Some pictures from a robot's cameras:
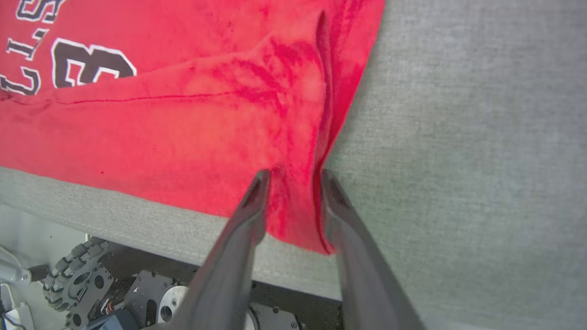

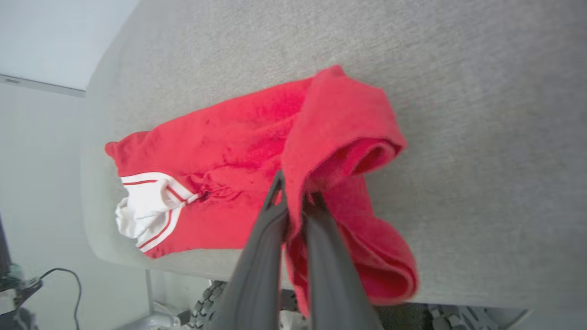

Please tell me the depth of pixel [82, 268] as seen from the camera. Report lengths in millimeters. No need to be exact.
891

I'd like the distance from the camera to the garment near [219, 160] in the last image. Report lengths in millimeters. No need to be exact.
232

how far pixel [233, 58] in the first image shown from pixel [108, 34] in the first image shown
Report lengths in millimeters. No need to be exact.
102

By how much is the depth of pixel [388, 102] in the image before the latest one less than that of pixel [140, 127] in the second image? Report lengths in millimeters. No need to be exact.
225

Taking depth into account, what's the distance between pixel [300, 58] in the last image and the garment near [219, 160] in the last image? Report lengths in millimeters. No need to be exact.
126

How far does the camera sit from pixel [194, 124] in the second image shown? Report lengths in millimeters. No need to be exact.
244

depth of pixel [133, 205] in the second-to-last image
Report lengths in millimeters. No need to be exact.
160

